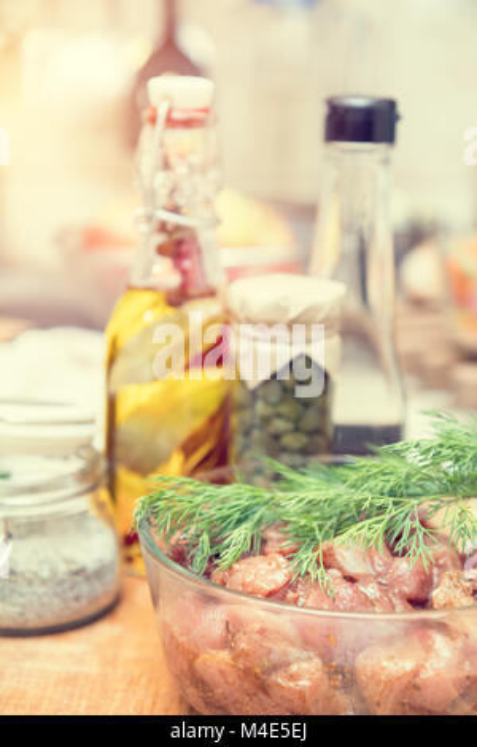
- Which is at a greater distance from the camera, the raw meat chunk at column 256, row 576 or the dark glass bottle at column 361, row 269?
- the dark glass bottle
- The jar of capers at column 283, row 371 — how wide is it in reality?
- around 5.0 cm
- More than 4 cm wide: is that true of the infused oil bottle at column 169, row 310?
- yes
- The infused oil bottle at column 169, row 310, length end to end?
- around 25.7 cm
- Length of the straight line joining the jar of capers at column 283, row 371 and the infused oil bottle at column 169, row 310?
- around 7.1 cm
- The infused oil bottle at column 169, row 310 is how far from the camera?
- around 75.3 cm
